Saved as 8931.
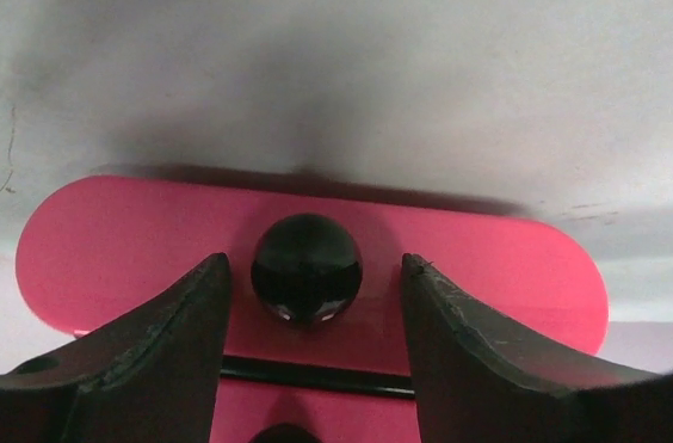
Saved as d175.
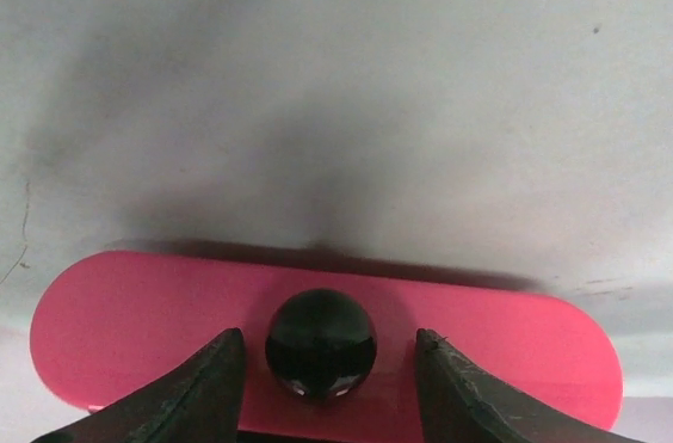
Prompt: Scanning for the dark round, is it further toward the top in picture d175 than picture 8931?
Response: No

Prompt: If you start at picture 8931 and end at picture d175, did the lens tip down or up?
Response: Up

